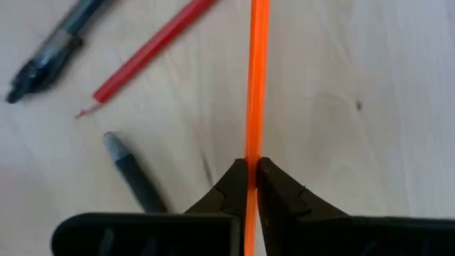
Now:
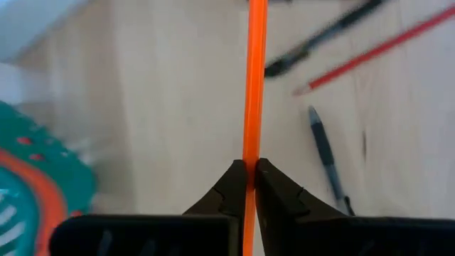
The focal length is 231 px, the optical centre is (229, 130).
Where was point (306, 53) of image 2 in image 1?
[80, 42]
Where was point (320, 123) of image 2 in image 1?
[130, 156]
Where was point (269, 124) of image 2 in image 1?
[59, 172]
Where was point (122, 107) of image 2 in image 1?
out of view
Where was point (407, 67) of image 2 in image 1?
[245, 38]
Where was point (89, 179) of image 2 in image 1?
out of view
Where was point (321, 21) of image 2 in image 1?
out of view
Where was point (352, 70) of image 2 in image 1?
[160, 57]
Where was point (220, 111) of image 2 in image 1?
out of view
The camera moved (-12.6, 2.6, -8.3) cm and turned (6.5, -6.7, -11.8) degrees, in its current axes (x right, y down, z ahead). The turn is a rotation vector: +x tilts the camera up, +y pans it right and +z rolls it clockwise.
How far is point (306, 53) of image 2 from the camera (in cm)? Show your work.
Match in image 1: (80, 42)
Lens distortion: small
With the camera's turn undone = (80, 42) rotated by (-6.5, 6.7, 11.8) degrees = (137, 52)
Shift in x = 137 - 306 = -169 px
Pixels from centre = 137 - 229 = -92 px
Depth = (focal length · move right - pixels from centre · move ahead) / shift = (231 · (-12.6) - (-92) · (-8.3)) / (-169) = (-2910.6 - 763.6) / (-169) = -3674.2 / (-169) = 21.7 cm
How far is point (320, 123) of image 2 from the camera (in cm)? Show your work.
Match in image 1: (130, 156)
Lens distortion: small
With the camera's turn undone = (130, 156) rotated by (-6.5, 6.7, 11.8) degrees = (154, 163)
Shift in x = 154 - 320 = -166 px
Pixels from centre = 154 - 229 = -75 px
Depth = (focal length · move right - pixels from centre · move ahead) / shift = (231 · (-12.6) - (-75) · (-8.3)) / (-166) = (-2910.6 - 622.5) / (-166) = -3533.1 / (-166) = 21.3 cm
